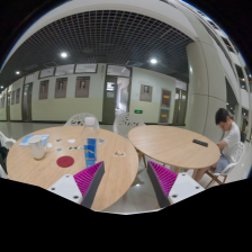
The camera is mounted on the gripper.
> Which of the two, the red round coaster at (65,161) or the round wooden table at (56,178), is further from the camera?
red round coaster
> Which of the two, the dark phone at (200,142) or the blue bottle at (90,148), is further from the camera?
dark phone
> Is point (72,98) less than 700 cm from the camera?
Yes
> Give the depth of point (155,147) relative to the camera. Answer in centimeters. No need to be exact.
60
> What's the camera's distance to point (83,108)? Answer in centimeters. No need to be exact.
389
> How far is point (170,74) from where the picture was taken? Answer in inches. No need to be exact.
159
